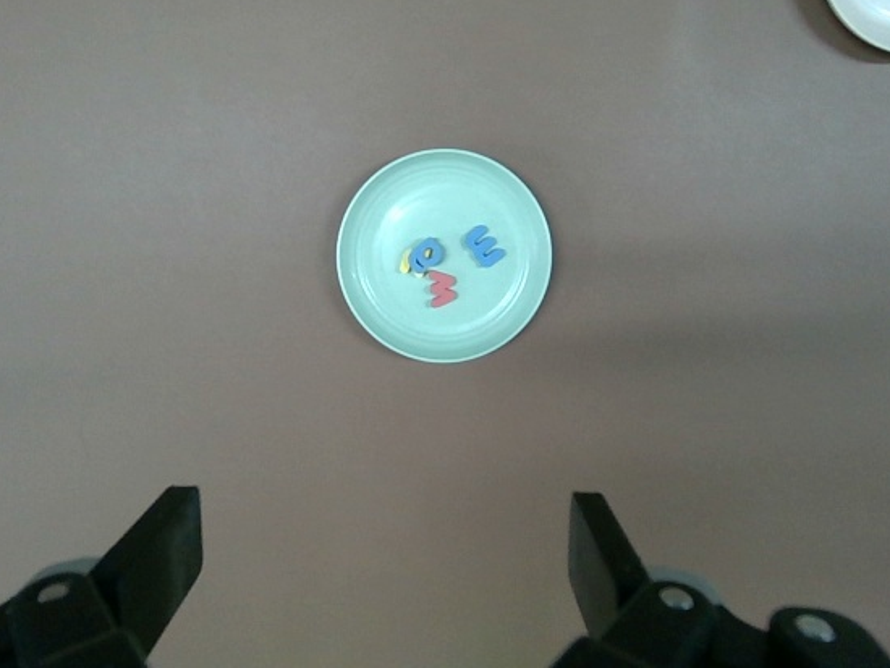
For alignment with the green plate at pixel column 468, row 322, would you move the gripper left or right?
(a) left
(b) right
Answer:
(b) right
What distance along the pointing axis separates the jaws from the small yellow letter?
(a) 23.1 cm
(b) 44.2 cm
Answer:
(b) 44.2 cm
How much further along its pointing direction must the tool tip go to reach the level of the green plate?
(a) 24.4 cm
(b) 44.3 cm
(c) 80.4 cm
Answer:
(b) 44.3 cm
